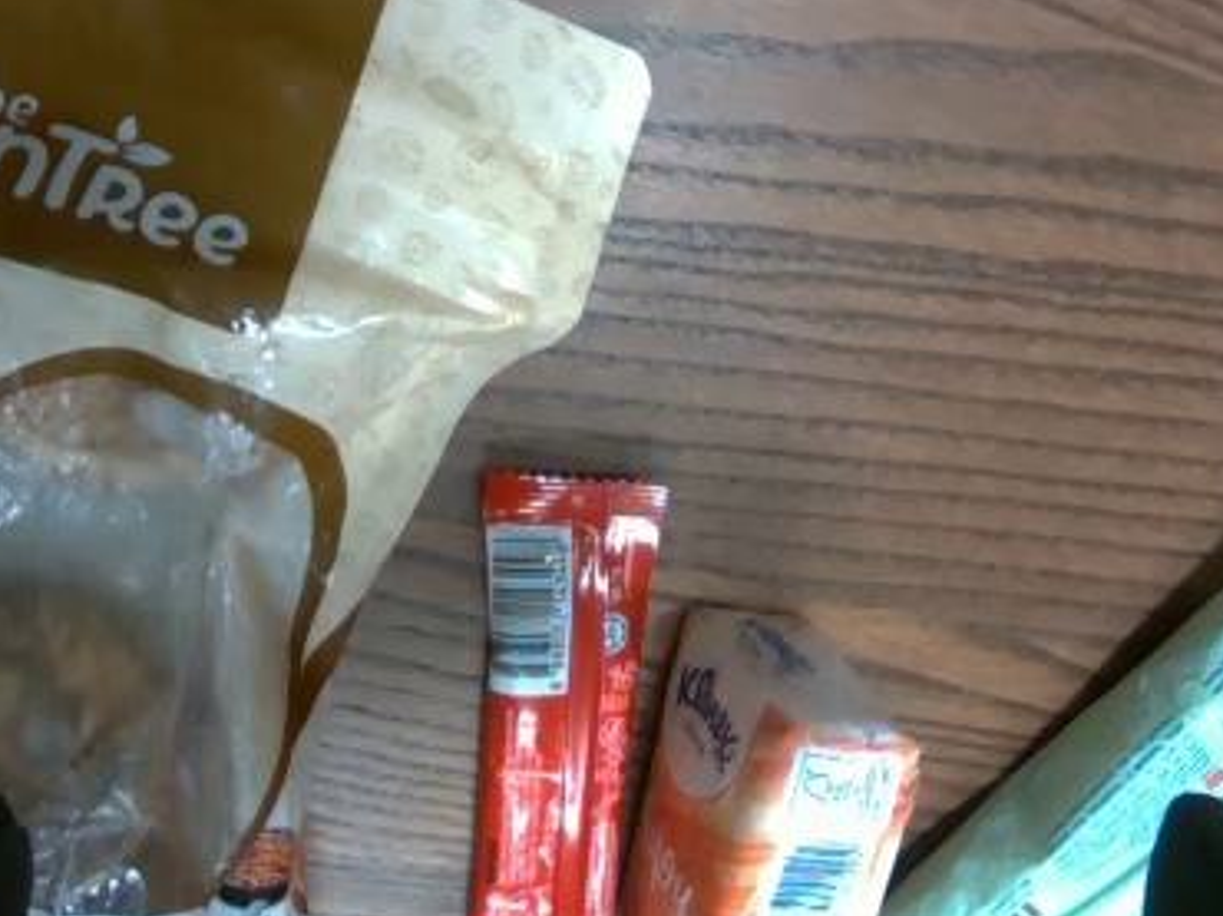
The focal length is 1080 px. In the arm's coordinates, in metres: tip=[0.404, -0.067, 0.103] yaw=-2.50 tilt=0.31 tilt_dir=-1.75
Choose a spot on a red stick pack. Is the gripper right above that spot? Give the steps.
Red stick pack: at (566, 524)
Going straight down, the gripper lands at: (433, 513)
Error right in the image ≈ 0.023 m
Error up in the image ≈ -0.001 m
Image right, in the arm's axes = (cos(yaw), sin(yaw)) = (cos(-2.50), sin(-2.50)) = (-0.801, -0.598)
Image up, in the arm's axes = (-sin(yaw), cos(yaw)) = (0.598, -0.801)
Move = error right × image right + error up × image up = 0.023 × (-0.801, -0.598) + (-0.001) × (0.598, -0.801) = (-0.019, -0.013) m
Target = tip + move = (0.404, -0.067) + (-0.019, -0.013) = (0.385, -0.080) m
Length of the move = √((-0.019)² + (-0.013)²) = 0.023 m
Lined up (within 0.02 m)? 0.023 ≥ 0.02, so no
